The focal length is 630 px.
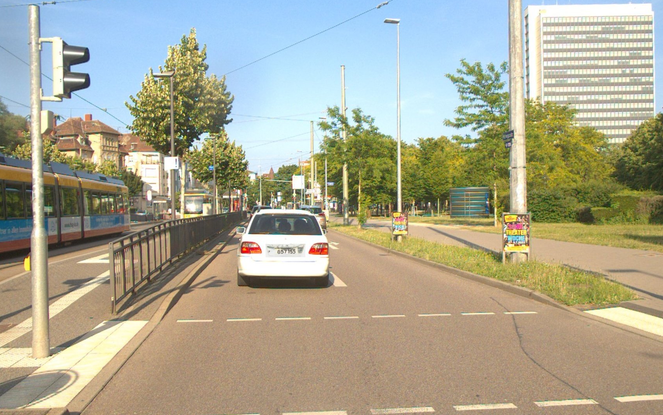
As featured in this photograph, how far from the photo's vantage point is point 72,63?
6571mm

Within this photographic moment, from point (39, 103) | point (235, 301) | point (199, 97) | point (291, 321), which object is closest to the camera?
point (39, 103)

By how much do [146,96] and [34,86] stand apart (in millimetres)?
12931

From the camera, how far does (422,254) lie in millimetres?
19182

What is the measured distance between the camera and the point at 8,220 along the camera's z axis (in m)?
20.5

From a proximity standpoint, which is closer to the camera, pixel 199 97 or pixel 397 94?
pixel 199 97

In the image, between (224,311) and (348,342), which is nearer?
(348,342)

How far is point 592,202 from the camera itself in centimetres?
3752

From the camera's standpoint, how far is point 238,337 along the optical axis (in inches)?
299

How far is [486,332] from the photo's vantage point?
7823mm

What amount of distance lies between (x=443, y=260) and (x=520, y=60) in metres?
5.27

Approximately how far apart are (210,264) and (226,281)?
4.06 meters

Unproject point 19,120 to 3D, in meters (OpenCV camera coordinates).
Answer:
(-25.83, -6.88, 52.27)

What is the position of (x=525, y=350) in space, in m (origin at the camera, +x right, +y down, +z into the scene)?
(2.08, 1.46, 6.73)

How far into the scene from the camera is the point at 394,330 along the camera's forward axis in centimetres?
802

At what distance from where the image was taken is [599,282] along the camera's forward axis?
10373mm

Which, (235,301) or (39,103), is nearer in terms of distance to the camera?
(39,103)

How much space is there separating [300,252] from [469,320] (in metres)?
3.74

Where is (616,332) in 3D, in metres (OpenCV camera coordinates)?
(3.49, 1.46, 7.69)

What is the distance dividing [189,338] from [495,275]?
24.4 feet

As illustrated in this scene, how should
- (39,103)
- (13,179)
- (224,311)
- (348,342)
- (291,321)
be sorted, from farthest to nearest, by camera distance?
(13,179) > (224,311) > (291,321) > (348,342) > (39,103)

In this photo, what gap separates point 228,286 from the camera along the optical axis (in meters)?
12.2

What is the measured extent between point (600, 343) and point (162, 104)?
48.7ft
